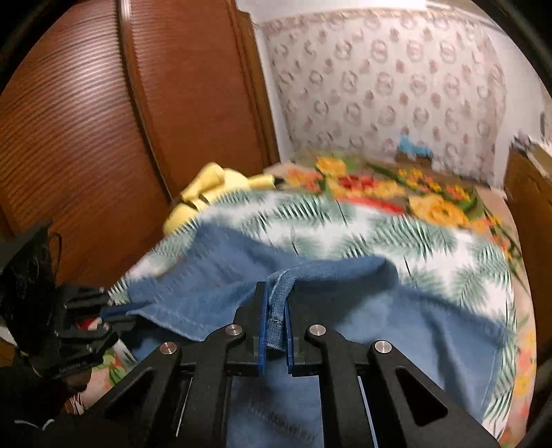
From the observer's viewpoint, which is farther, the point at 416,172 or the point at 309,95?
the point at 309,95

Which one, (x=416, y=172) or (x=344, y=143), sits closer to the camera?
(x=416, y=172)

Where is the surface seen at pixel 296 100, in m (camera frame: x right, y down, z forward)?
(0.261, -1.327, 1.738)

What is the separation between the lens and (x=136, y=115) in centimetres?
61.1

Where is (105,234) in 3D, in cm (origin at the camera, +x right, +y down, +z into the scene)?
(-60.1, -1.9, 63.4)

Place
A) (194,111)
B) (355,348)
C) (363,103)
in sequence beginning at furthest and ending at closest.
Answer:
(363,103), (194,111), (355,348)

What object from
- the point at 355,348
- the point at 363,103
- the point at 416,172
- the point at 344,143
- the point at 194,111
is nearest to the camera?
the point at 355,348

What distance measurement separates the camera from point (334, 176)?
1092 mm

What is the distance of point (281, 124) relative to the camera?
6.554 feet

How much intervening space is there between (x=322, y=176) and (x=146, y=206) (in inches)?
34.29

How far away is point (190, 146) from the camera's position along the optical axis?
2.731 feet

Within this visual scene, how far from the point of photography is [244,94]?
1.000m

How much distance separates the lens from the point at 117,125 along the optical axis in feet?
1.848

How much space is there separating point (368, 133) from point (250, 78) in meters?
1.159

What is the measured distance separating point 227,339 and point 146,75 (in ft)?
3.067

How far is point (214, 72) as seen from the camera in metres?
0.796

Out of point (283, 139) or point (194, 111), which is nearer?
point (194, 111)

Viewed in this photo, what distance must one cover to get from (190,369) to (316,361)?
0.041 metres

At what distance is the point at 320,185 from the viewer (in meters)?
1.034

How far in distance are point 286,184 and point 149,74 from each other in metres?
0.835

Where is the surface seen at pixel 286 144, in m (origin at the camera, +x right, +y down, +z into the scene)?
(0.188, -1.008, 2.121)

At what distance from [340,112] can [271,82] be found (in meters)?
0.743

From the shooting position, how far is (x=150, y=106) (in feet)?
2.042
